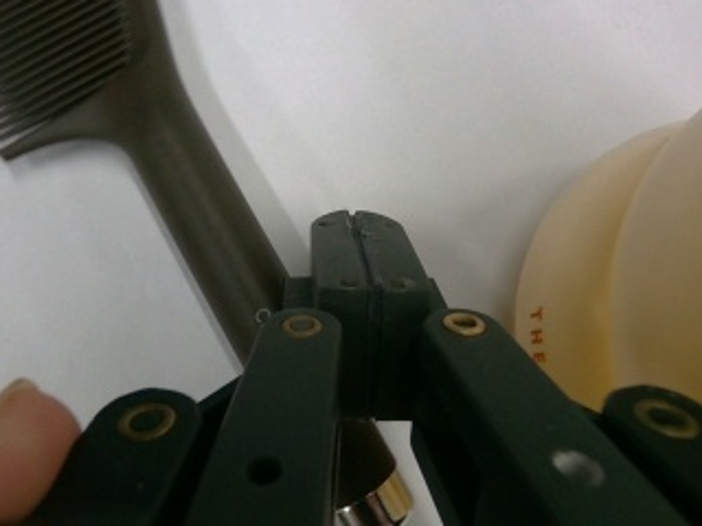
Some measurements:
How far from pixel (268, 375) is the comb handle located at (174, 141)?

approx. 7 cm

What's the distance to pixel (319, 226) from the camera position?

approx. 10 cm

